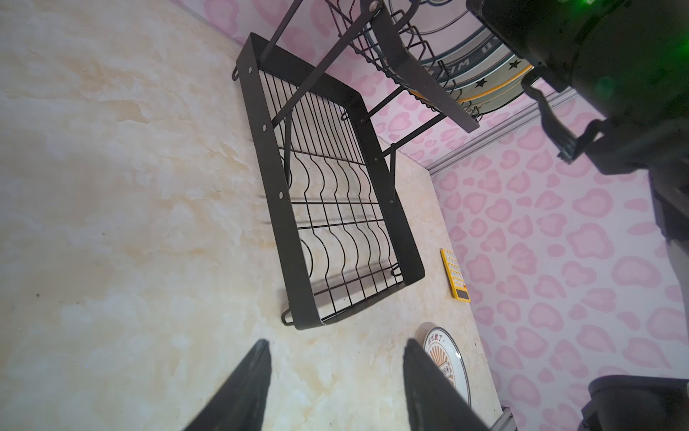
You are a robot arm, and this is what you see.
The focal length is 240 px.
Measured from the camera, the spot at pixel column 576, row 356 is 23.6 in away.
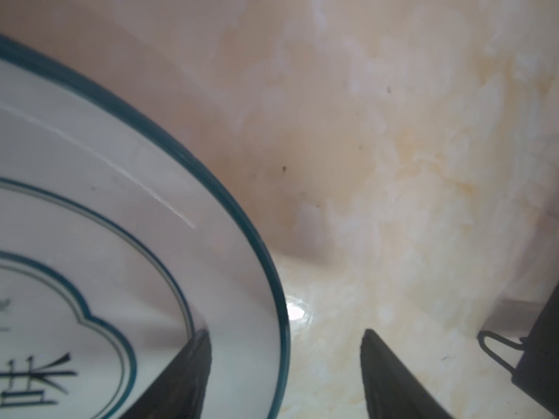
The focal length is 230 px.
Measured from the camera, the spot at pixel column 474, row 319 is 7.0 in away.
